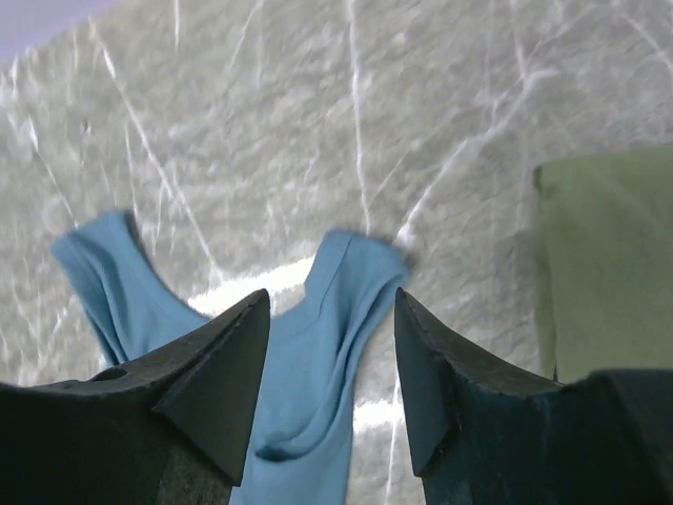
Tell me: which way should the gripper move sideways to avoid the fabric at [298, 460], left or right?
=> Right
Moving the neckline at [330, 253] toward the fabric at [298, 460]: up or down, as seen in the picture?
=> Down
